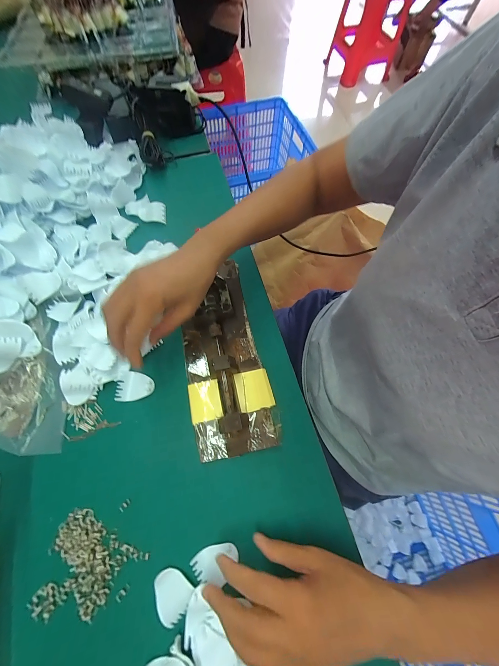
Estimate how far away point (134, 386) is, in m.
0.331
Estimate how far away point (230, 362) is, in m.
0.301
